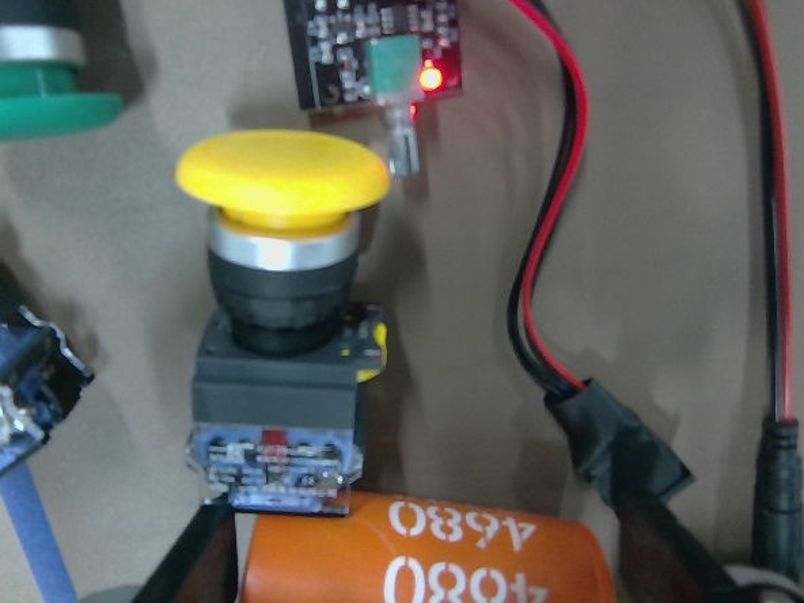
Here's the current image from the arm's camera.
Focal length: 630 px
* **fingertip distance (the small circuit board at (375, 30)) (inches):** 4.5
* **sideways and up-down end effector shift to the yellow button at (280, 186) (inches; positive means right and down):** (-1.1, -3.1)
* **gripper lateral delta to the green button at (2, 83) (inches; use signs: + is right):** -3.0
